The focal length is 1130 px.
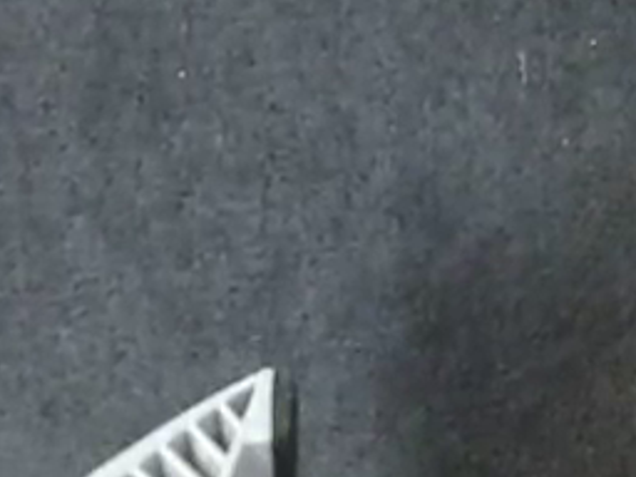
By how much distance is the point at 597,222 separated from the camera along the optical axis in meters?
0.14

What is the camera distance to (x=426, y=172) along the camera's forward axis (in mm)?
147

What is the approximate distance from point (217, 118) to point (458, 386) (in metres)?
0.05

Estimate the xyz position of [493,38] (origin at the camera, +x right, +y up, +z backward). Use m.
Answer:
(0.023, 0.026, -0.146)

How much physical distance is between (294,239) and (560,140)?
37mm

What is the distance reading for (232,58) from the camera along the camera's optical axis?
6.00 inches

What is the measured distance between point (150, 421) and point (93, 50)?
0.168 feet

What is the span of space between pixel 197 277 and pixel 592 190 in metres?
0.05

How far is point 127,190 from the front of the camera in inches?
6.05

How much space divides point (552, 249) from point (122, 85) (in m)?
0.06

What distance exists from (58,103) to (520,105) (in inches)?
2.48

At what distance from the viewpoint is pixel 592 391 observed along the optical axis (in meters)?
0.14

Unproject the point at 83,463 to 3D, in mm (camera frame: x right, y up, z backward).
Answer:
(-31, -30, -152)

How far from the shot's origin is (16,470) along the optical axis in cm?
15.3

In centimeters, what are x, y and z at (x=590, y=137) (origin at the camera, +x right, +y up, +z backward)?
(3.5, 1.3, -14.3)

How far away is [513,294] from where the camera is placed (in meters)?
0.14

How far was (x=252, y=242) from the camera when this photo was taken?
15.0cm

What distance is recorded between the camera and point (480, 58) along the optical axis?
14.6cm
